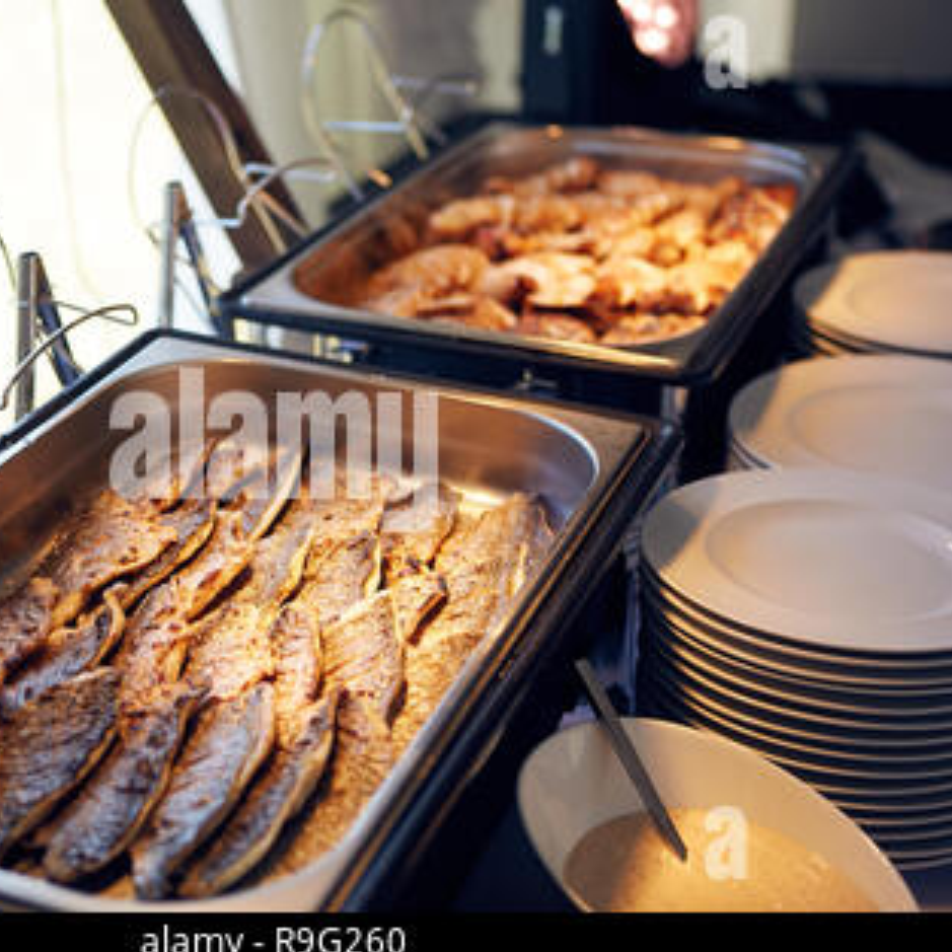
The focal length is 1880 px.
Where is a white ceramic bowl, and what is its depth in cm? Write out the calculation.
Location: (685, 783)
Edges: (521, 767), (892, 865)
Apparent span = √((892 - 521)² + (865 - 767)²) = 384 px
Real span ≈ 17.1 cm
Depth = focal length · real span / apparent span = 1880 · 17.1 / 384 = 83.7 cm
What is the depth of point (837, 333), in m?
1.182
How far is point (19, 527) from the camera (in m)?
0.994
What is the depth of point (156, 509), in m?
1.020
